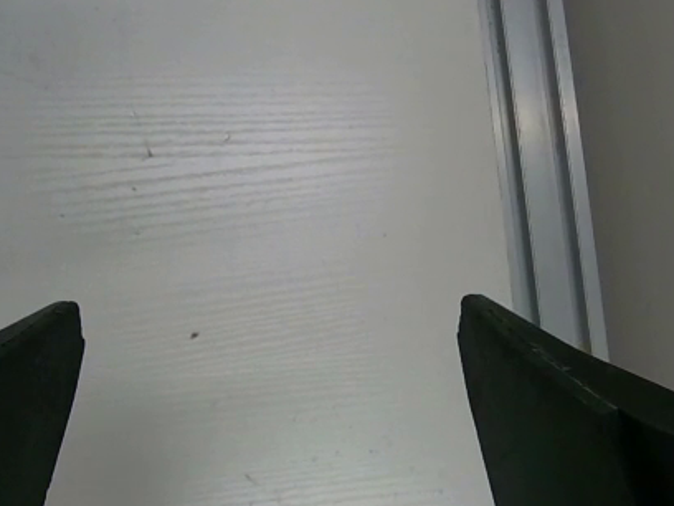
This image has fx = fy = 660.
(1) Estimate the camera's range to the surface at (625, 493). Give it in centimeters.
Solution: It's about 7.8 cm away.
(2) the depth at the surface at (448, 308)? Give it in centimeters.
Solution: Close to 33.9 cm.
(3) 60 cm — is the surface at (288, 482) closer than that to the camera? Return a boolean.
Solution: true
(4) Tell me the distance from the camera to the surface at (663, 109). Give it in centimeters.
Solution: About 34.5 cm.
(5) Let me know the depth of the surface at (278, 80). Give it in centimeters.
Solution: Around 31.8 cm.
